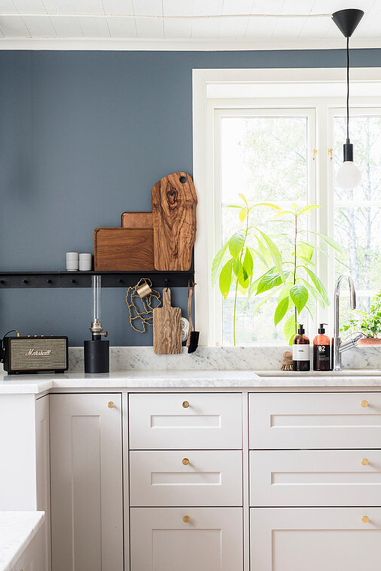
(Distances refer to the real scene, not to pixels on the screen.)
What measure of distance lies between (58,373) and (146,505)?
2.24ft

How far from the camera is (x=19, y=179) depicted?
2832 mm

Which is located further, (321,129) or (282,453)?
(321,129)

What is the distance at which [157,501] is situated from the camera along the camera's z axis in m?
2.24

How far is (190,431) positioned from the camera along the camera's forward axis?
7.41 feet

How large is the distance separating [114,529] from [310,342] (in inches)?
47.6

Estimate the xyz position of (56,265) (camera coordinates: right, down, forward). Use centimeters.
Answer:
(-61, -9, 281)

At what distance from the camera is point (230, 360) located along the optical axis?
9.14 ft

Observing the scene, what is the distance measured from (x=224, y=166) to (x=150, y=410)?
1.39m

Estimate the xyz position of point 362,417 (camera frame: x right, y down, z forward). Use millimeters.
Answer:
(636, 487, 2268)

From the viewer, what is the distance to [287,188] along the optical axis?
3.12 meters

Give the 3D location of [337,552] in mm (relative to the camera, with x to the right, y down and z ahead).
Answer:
(541, 984, 2221)

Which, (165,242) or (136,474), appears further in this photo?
(165,242)

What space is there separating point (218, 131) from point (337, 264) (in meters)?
0.88

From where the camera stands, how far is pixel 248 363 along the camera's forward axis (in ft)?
9.13

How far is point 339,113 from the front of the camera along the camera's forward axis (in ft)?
10.3

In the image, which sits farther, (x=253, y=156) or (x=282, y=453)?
(x=253, y=156)

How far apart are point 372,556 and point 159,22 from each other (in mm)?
2312

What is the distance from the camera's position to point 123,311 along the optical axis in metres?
2.80

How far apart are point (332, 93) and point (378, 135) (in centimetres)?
32

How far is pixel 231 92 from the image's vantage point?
3.02 meters
